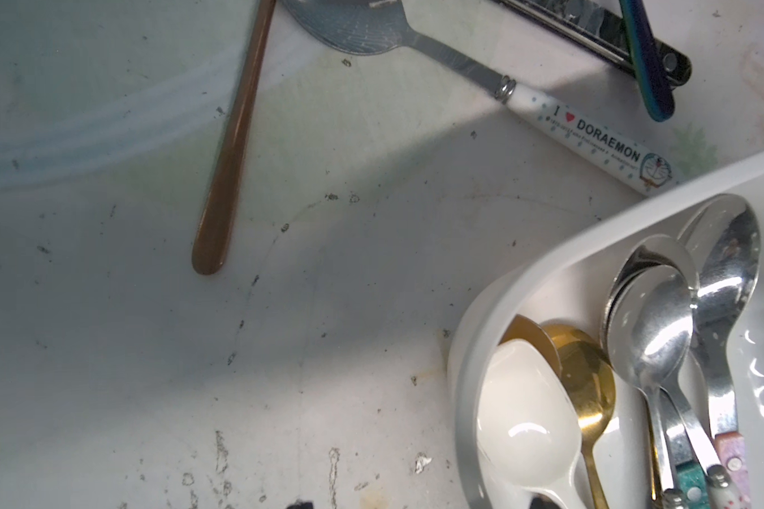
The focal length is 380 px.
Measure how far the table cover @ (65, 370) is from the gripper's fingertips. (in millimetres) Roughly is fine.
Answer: ~144 mm
